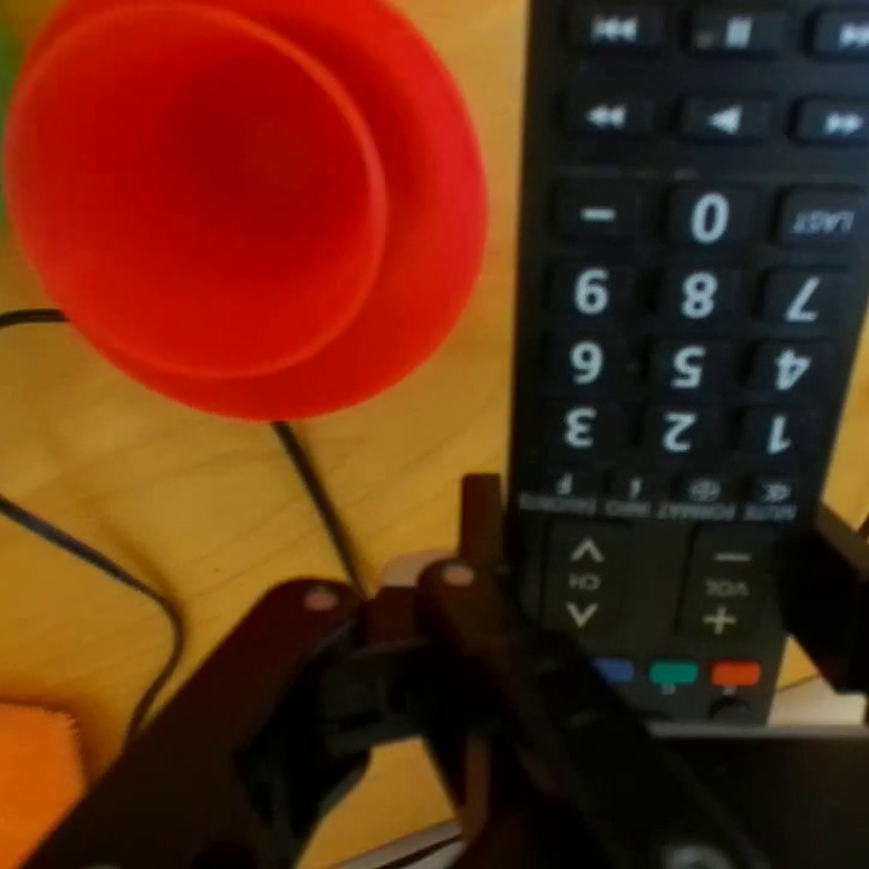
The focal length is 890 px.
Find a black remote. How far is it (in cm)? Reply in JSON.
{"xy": [722, 110], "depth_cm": 11.4}
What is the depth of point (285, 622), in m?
0.111
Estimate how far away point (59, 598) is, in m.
0.340
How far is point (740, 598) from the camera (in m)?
0.147
